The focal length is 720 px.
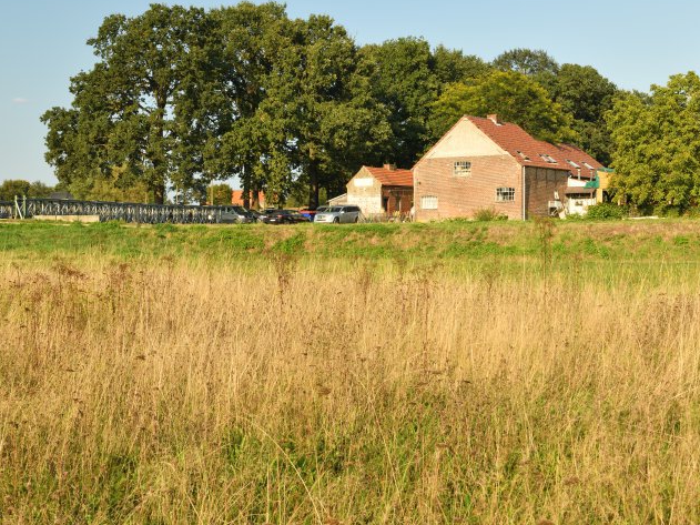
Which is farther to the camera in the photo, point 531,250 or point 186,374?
point 531,250

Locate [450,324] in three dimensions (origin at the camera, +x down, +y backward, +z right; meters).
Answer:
(0.66, -7.73, 1.07)

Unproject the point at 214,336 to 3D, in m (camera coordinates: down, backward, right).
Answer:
(0.73, -7.08, -1.33)

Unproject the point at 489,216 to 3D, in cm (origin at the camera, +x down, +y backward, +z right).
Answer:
(-277, -4418, 848)

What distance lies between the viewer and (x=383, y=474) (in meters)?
4.74

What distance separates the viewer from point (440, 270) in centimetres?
1462

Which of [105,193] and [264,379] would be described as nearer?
[264,379]

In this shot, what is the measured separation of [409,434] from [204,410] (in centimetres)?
152

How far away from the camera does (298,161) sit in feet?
206

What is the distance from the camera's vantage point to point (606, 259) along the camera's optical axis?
27316mm

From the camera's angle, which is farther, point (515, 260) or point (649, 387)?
point (515, 260)

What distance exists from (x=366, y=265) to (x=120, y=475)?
989 centimetres

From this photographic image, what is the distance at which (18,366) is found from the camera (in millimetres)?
6555

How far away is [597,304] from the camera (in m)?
9.08

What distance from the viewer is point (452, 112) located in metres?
72.5

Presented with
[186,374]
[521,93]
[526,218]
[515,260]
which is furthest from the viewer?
[521,93]

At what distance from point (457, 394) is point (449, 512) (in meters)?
1.61

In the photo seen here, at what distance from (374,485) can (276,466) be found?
692mm

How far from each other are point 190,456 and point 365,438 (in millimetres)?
1222

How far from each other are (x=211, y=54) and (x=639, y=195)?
3382 centimetres

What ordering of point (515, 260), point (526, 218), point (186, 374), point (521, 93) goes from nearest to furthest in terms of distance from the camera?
point (186, 374)
point (515, 260)
point (526, 218)
point (521, 93)

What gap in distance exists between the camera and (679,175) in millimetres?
50617

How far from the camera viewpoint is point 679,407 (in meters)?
5.76
